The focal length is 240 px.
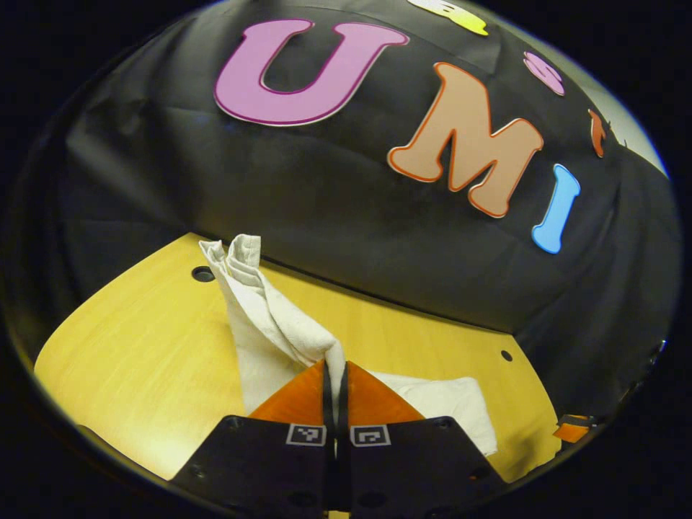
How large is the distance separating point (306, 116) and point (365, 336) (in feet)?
1.557

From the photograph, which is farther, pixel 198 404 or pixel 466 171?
pixel 466 171

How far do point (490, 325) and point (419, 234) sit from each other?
1.501 feet

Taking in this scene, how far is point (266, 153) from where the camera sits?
359 millimetres

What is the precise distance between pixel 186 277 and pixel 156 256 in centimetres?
10.7

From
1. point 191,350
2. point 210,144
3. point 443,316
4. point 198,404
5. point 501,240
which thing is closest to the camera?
point 198,404

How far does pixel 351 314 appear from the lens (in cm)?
47.3

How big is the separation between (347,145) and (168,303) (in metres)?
0.435

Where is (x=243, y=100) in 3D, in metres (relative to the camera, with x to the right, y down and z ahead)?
(-0.181, -0.327, 0.288)

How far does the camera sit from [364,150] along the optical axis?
360 millimetres

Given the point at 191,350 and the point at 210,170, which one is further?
the point at 210,170

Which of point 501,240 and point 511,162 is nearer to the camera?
point 511,162

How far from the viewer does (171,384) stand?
18.8 cm

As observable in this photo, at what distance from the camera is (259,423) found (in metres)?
0.063

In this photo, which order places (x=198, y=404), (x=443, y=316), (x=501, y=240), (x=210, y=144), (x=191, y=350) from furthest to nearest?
(x=443, y=316), (x=501, y=240), (x=210, y=144), (x=191, y=350), (x=198, y=404)

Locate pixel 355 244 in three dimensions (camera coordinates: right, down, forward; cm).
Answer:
(1.9, -3.4, 47.1)

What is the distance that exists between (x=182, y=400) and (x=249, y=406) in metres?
0.089

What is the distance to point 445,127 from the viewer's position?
329mm

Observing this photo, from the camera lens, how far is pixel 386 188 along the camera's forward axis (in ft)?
1.320

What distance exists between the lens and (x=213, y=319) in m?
0.320

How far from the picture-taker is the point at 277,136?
13.40 inches

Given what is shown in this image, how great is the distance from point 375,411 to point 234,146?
468 millimetres

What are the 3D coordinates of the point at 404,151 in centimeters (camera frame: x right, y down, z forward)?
(10.4, -21.9, 36.0)
